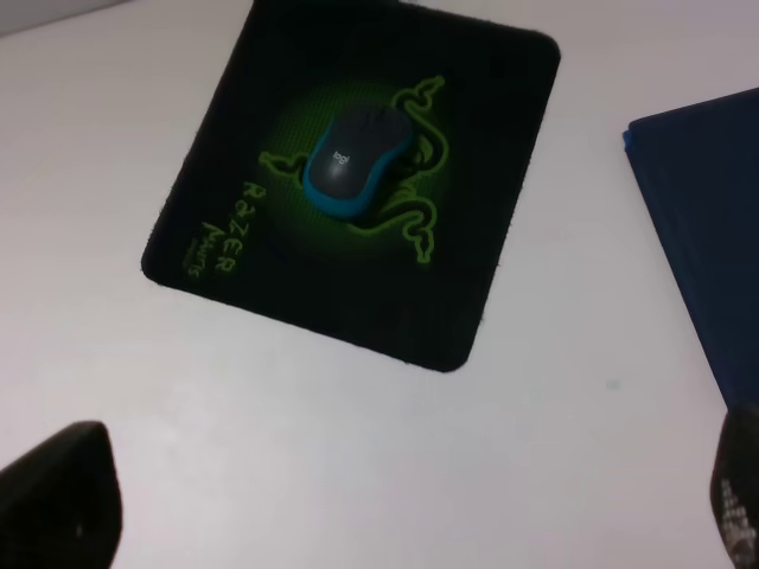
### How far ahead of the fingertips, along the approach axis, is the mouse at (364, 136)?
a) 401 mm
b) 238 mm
a)

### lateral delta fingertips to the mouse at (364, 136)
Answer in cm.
left 1.6 cm

